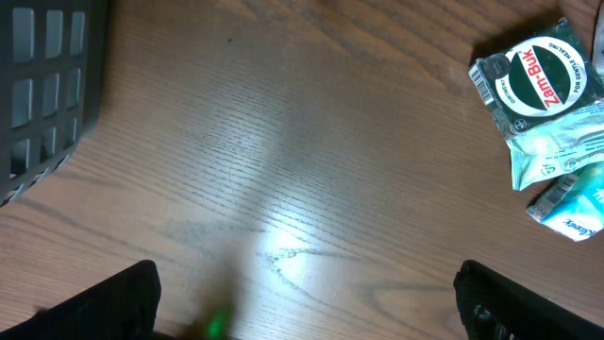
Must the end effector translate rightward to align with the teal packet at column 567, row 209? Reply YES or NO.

YES

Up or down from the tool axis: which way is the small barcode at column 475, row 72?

up

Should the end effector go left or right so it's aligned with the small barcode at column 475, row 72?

right

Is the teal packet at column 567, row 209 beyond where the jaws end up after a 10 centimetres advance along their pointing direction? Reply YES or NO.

YES

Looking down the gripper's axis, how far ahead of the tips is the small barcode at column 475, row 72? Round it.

17 centimetres

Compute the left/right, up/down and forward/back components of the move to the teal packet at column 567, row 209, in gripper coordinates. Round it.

right 22 centimetres, down 7 centimetres and forward 15 centimetres

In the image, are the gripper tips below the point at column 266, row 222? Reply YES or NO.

YES

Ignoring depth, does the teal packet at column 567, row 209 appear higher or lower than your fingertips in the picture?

higher

